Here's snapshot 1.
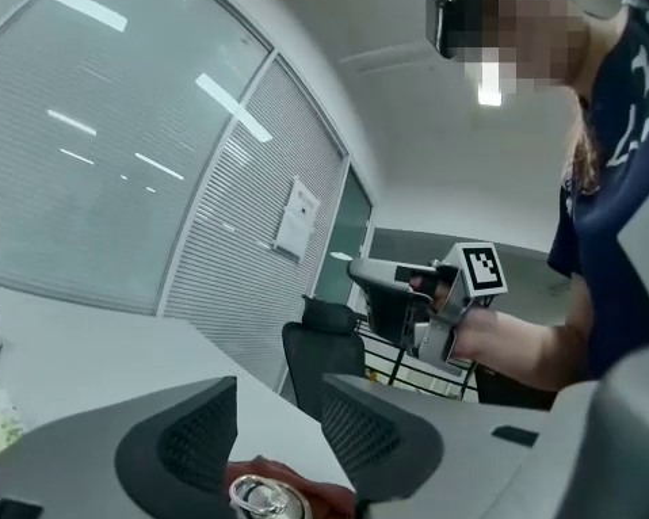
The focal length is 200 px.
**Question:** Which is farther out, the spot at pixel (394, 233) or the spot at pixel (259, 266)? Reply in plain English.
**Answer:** Depth comparison of the spot at pixel (394, 233) and the spot at pixel (259, 266): the farther is the spot at pixel (394, 233).

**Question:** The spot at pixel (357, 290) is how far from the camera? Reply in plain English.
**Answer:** The scene depth at the spot at pixel (357, 290) is 2.55 m.

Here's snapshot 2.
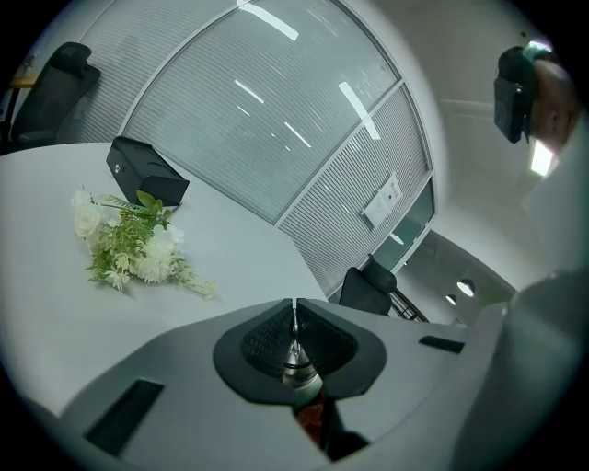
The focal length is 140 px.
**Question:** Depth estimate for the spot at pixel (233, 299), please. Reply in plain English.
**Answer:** From the viewpoint of this photo, the spot at pixel (233, 299) is 0.24 m away.

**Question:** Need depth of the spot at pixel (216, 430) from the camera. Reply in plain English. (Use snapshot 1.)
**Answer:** The distance between the lens and the spot at pixel (216, 430) is 0.06 m.

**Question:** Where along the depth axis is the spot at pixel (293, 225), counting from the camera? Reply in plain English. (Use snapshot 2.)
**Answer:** The camera sees the spot at pixel (293, 225) at a depth of 0.95 m.

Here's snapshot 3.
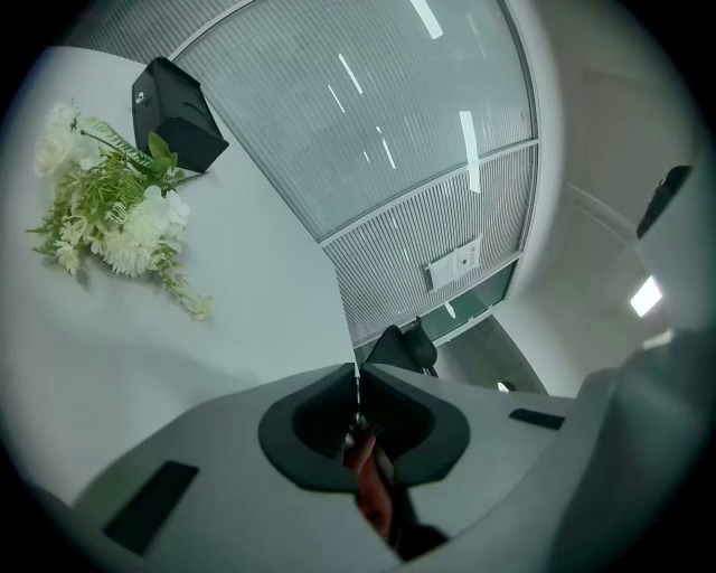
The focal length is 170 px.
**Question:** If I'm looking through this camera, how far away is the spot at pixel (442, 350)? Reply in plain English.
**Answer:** The spot at pixel (442, 350) appears at a camera distance of 3.10 m.

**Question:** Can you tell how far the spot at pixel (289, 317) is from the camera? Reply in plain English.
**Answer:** The spot at pixel (289, 317) sits 0.31 m from the camera.

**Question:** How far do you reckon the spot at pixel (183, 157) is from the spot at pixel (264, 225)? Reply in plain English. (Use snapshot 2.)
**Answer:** The actual distance between the spot at pixel (183, 157) and the spot at pixel (264, 225) is close to 0.57 m.

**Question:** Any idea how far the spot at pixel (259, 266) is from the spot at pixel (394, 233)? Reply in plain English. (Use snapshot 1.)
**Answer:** Measured point to point, the spot at pixel (259, 266) and the spot at pixel (394, 233) are 2.09 m apart.

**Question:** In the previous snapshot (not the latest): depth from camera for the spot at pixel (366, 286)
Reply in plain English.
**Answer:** The distance between the camera and the spot at pixel (366, 286) comes out to 0.77 m.

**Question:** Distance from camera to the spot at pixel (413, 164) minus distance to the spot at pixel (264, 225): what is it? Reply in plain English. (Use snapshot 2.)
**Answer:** The extra depth of the spot at pixel (413, 164) over the spot at pixel (264, 225) is 0.30 m.

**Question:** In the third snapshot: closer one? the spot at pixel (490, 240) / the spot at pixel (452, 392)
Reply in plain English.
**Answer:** Of the two, the spot at pixel (490, 240) and the spot at pixel (452, 392), the one nearest the camera is the spot at pixel (452, 392).

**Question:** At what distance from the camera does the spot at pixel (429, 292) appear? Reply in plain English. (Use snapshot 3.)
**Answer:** The z-distance from the camera to the spot at pixel (429, 292) is 1.32 m.

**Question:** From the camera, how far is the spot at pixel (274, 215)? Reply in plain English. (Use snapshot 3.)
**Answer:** Looking through the camera, the spot at pixel (274, 215) is about 0.48 m away.

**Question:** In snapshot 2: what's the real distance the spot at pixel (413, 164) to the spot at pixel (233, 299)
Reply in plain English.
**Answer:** Straight-line distance, the spot at pixel (413, 164) to the spot at pixel (233, 299): 1.74 m.

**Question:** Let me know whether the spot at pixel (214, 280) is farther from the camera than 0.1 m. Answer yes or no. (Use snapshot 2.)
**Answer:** Yes

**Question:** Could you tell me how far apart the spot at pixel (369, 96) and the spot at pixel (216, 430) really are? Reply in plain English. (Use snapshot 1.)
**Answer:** The straight-line distance between the spot at pixel (369, 96) and the spot at pixel (216, 430) is 2.98 m.

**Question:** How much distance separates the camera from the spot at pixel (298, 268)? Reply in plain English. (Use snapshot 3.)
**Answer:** The distance between the camera and the spot at pixel (298, 268) comes out to 0.47 m.

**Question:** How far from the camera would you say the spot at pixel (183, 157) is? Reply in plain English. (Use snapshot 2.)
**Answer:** The spot at pixel (183, 157) sits 0.55 m from the camera.

